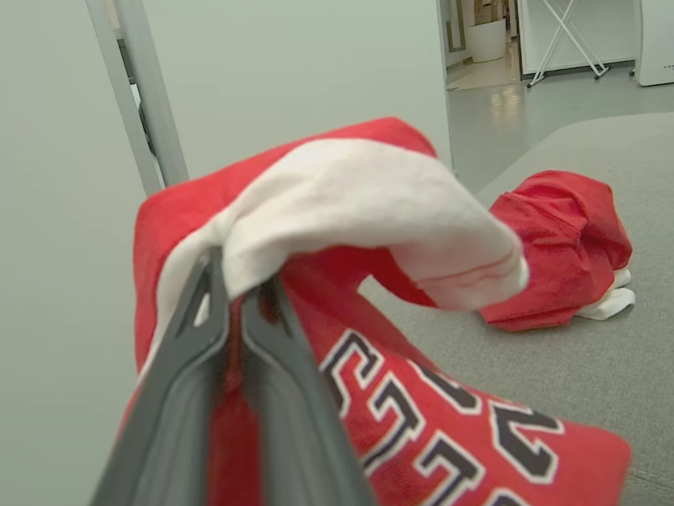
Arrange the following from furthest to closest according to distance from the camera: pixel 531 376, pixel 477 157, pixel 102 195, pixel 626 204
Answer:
pixel 477 157
pixel 626 204
pixel 102 195
pixel 531 376

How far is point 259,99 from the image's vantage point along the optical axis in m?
0.80

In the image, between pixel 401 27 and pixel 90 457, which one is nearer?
pixel 90 457

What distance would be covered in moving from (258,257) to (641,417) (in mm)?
419

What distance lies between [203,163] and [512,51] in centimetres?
433.3

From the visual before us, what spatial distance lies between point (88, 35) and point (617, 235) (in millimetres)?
607

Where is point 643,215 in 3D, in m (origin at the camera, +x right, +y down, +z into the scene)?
(0.361, -0.045, 0.679)

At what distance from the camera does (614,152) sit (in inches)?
36.37

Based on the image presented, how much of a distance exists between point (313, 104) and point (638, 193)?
1.645 ft

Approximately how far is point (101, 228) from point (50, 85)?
0.615 ft

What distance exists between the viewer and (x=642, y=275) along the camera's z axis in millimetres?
562

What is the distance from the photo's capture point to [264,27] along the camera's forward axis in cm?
78.7

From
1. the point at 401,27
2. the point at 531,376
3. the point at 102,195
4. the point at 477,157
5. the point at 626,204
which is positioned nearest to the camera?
the point at 531,376

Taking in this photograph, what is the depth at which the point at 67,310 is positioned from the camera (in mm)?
560

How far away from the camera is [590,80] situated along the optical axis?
3.41m

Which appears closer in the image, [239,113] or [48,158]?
[48,158]

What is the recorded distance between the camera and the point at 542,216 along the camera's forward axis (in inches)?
19.42

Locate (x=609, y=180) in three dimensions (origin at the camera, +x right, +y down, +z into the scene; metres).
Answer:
(0.386, -0.105, 0.807)

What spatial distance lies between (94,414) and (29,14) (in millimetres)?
505

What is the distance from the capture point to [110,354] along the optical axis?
61.9 cm

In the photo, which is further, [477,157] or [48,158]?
[477,157]

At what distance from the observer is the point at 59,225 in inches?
21.39

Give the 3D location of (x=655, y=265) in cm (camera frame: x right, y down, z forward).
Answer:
(31.5, 1.1, 57.3)
